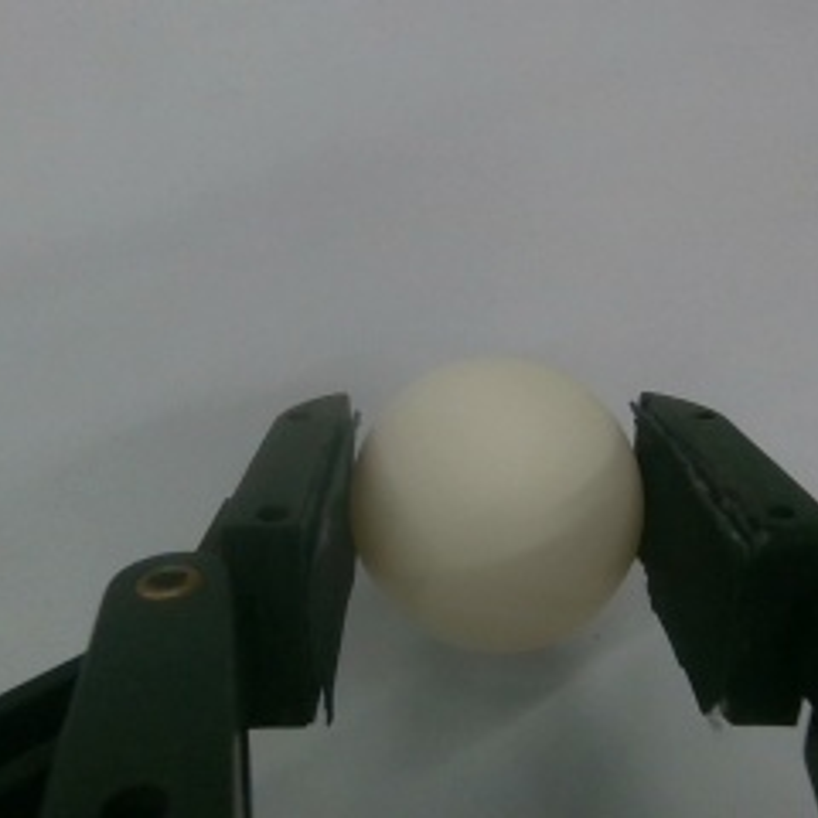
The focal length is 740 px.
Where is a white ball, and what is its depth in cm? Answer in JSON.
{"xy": [495, 478], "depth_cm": 8.5}
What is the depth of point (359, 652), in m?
0.125
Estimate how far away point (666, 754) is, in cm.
12.3
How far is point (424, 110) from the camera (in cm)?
18.2
